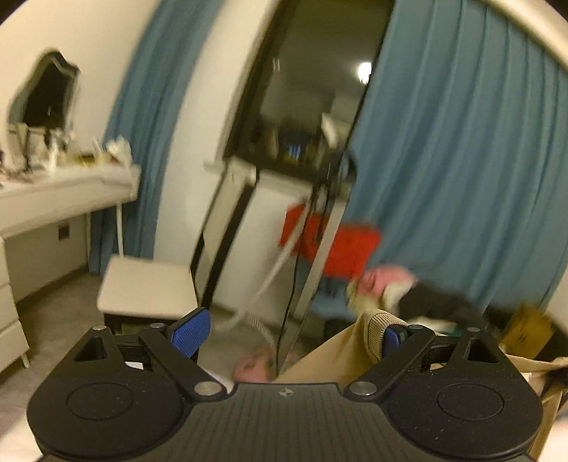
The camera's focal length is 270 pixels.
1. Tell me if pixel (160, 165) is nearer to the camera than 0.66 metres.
Nope
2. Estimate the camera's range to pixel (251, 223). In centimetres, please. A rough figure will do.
About 129 centimetres
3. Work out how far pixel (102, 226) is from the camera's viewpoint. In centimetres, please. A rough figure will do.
About 125 centimetres
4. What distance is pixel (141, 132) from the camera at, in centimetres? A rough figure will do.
About 111 centimetres
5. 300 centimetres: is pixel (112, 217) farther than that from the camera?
Nope
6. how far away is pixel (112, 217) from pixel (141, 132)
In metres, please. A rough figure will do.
About 0.48 metres
